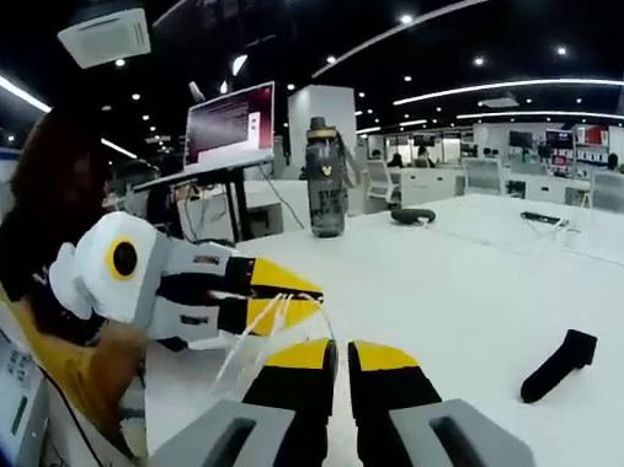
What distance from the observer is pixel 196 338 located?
0.150m

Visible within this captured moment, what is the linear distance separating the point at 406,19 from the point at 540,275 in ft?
11.145

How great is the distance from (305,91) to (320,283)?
5.078m

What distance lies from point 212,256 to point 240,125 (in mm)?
685

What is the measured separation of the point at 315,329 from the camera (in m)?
0.230

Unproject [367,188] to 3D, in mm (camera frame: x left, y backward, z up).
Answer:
(-781, -3600, 641)

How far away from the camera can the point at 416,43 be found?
2.906 metres

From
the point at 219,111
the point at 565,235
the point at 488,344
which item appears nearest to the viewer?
the point at 488,344

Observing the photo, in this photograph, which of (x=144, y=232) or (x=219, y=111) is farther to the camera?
(x=219, y=111)

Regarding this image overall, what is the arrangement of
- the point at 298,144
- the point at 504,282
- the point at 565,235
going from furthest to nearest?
the point at 298,144
the point at 565,235
the point at 504,282

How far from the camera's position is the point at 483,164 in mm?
1970

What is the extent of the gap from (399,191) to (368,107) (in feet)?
9.912

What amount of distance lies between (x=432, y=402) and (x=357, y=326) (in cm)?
17.2

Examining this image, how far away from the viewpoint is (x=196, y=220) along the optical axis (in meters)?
1.767

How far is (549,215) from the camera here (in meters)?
0.510

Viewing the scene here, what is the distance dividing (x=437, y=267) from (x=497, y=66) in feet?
16.008

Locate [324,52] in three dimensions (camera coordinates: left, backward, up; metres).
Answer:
(-0.113, -3.414, 2.889)

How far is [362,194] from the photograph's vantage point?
3.686 m

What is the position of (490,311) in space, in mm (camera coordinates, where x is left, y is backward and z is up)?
(-174, -205, -80)

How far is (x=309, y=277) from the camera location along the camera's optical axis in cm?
34.9

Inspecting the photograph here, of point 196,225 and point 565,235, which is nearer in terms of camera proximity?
point 565,235

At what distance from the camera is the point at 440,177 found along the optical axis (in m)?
2.564

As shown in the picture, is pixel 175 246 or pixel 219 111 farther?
pixel 219 111
